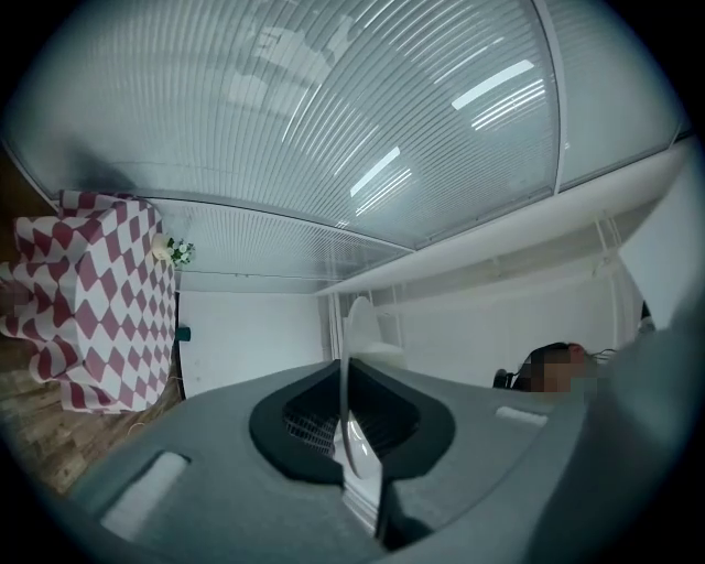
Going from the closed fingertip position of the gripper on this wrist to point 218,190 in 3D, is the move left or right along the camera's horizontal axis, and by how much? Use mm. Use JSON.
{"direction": "left", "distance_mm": 526}

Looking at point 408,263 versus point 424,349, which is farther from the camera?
point 424,349

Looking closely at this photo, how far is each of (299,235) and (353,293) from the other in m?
2.528

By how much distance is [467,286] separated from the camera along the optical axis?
1956mm

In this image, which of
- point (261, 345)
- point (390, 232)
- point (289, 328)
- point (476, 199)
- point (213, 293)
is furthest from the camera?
point (289, 328)

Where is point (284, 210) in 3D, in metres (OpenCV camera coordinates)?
(-0.306, -0.337, 0.720)

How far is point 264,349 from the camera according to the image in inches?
100.94

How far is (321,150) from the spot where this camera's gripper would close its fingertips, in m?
0.591

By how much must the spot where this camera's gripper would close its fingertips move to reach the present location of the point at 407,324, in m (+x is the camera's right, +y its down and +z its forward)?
(0.938, 0.646, 2.490)

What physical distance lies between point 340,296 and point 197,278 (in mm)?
2422

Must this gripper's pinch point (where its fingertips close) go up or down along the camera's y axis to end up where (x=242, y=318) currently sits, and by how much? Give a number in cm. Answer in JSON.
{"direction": "down", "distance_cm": 56.0}

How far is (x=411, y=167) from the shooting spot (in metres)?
0.537

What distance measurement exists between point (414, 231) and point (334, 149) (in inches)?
31.53

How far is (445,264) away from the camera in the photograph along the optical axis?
72.68 inches

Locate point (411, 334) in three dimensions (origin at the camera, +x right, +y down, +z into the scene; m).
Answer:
(1.001, 0.848, 2.522)

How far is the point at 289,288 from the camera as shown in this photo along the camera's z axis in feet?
7.994

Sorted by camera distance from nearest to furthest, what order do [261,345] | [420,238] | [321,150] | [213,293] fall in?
1. [321,150]
2. [420,238]
3. [213,293]
4. [261,345]

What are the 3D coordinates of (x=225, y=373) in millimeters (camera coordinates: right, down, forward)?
(-1996, 1482, 2096)

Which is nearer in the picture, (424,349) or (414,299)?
(424,349)

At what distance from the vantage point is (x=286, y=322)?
9.475 ft

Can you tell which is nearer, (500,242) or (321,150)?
(321,150)

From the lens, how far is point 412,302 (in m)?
2.528

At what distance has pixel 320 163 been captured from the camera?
0.498 m

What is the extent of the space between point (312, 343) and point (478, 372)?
2.798 m

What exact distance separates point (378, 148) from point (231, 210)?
0.642 m

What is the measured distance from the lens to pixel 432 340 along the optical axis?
2231 mm

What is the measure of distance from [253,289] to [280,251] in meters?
1.433
